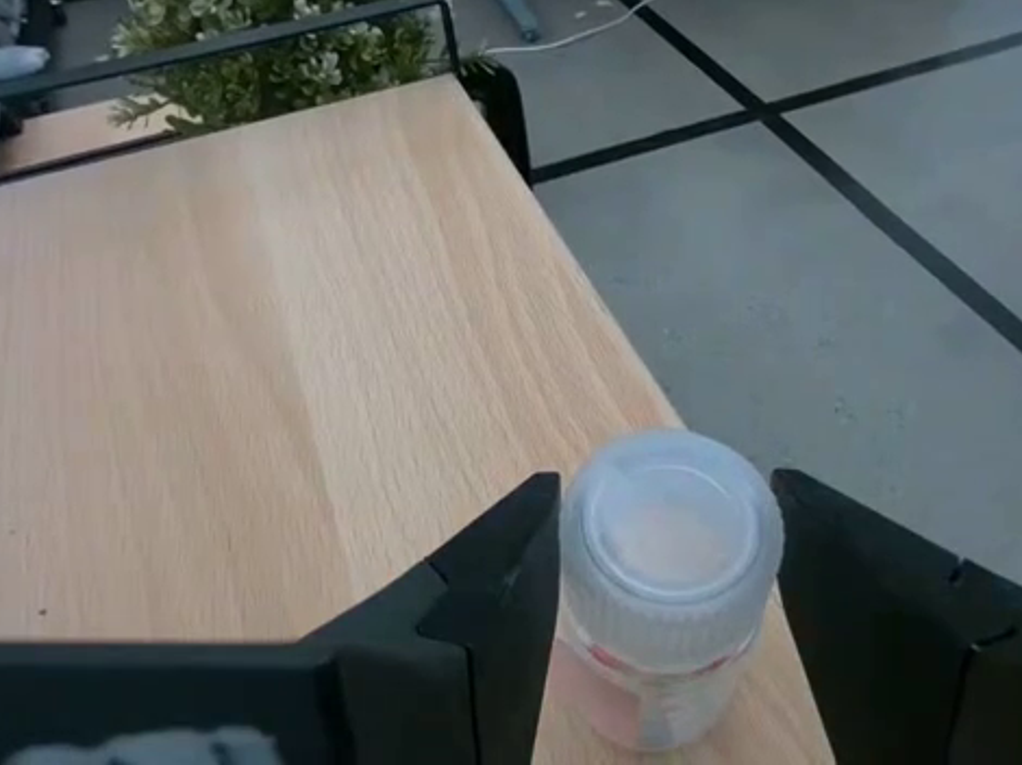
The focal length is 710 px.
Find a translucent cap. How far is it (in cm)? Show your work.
Location: (670, 513)
Endpoints: (671, 431), (671, 670)
Size in the image = 670 - 431 = 239 px
Physical size: about 3.4 cm
Depth = focal length * physical size / size in the image = 710 * 3.4 / 239 = 10.1 cm
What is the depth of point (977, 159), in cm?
186.0
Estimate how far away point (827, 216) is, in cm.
174.0
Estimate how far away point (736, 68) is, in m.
2.223
